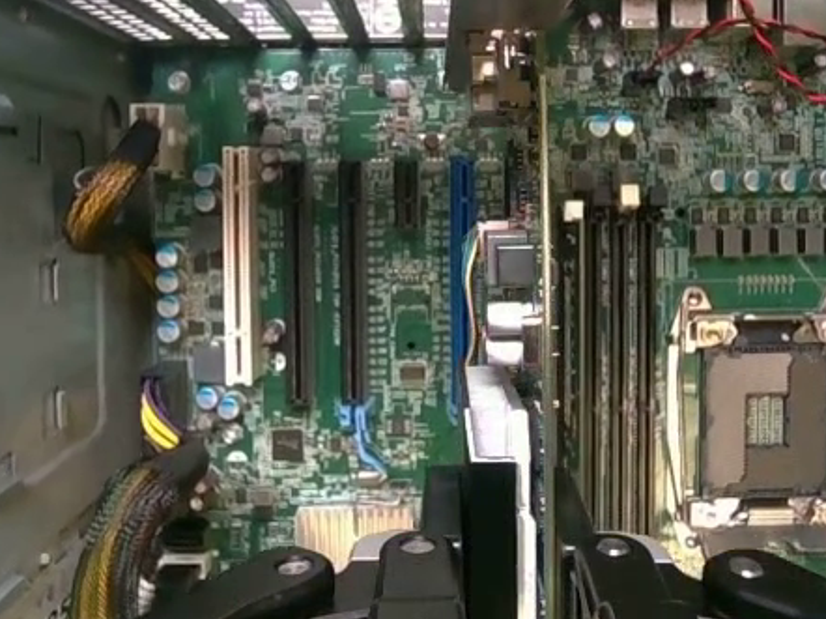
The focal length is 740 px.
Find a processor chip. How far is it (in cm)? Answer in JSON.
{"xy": [765, 401], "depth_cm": 27.9}
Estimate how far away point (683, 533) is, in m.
0.279
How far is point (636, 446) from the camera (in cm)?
27.9
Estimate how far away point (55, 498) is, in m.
0.217
